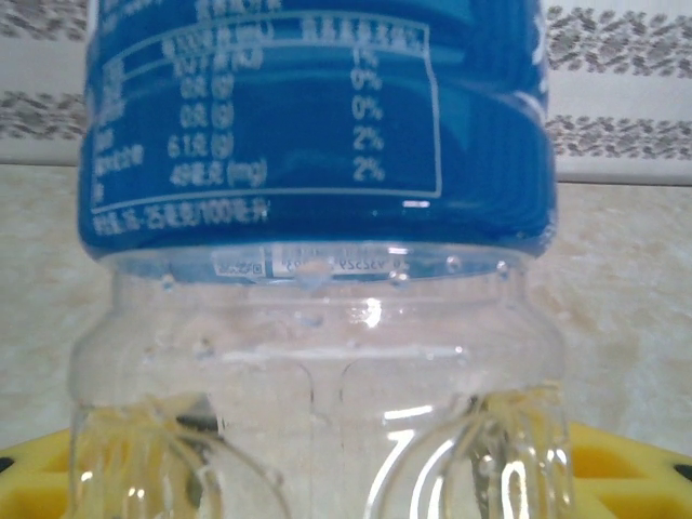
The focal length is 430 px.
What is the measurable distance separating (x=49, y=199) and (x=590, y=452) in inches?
24.19

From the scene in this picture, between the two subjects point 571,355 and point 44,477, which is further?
point 571,355

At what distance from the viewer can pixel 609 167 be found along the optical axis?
0.638 meters

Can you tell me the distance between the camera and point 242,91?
0.142 meters

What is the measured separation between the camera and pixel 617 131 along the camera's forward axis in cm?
57.8

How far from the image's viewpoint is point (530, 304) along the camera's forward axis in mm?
519

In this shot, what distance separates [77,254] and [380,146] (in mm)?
466

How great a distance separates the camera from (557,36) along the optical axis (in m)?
0.452

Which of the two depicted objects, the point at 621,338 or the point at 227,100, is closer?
the point at 227,100

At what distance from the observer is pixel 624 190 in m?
0.640

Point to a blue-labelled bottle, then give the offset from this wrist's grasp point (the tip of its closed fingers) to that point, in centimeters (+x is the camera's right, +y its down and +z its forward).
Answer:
(314, 120), offset (-0.9, -8.2, 5.0)

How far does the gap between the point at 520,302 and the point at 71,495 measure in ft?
1.732

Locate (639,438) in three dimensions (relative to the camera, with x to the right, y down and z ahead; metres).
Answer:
(0.324, 0.189, 0.452)

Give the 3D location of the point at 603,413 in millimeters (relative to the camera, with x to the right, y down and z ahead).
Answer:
(291, 165, 462)

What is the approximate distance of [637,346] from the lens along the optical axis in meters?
0.508

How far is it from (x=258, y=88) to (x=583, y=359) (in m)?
0.499

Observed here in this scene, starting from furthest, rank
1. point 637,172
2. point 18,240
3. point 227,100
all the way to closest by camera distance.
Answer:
1. point 637,172
2. point 18,240
3. point 227,100

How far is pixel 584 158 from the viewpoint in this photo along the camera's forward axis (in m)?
0.620
